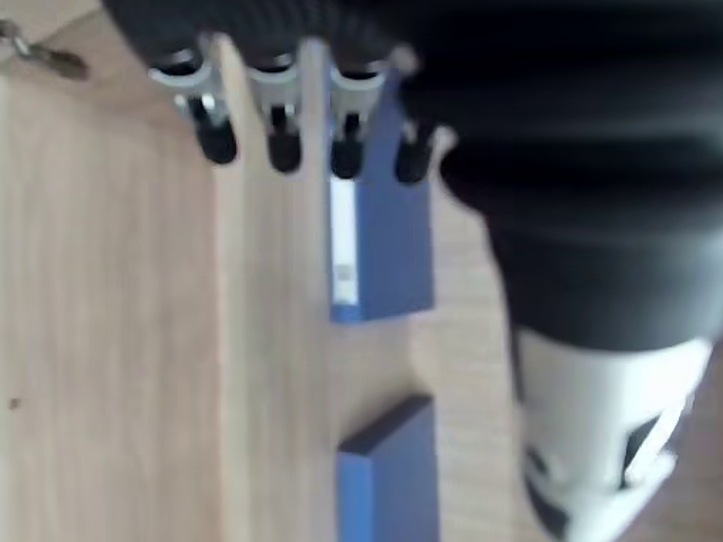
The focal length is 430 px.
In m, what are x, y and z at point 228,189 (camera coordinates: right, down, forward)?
(-0.105, -0.064, 0.331)

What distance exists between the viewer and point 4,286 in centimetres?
49.9

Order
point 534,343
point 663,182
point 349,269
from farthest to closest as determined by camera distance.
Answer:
point 349,269
point 534,343
point 663,182

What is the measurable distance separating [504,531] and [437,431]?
0.459ft

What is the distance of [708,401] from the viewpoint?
0.467 metres

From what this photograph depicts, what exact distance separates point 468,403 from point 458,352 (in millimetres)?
68

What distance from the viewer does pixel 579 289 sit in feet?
0.190

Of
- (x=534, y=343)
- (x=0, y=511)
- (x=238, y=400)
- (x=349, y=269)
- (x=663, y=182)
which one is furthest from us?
(x=0, y=511)

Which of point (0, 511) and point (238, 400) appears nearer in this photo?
point (238, 400)

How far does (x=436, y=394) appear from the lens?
1.980 feet

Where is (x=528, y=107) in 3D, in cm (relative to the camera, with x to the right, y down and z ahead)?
(1.8, -1.8, 4.8)

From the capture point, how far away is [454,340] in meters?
0.591

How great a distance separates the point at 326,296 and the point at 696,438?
1.366ft

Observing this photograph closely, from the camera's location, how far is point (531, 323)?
6.7 cm

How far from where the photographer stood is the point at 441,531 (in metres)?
0.601

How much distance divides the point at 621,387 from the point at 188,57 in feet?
0.327

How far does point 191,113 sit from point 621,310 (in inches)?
4.41

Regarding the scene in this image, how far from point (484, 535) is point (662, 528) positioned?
0.200 metres

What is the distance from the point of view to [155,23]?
6.5 cm

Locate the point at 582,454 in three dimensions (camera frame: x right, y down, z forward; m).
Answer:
(0.037, 0.031, 0.075)

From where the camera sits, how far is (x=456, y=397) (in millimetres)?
590

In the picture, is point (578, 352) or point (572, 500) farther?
point (572, 500)
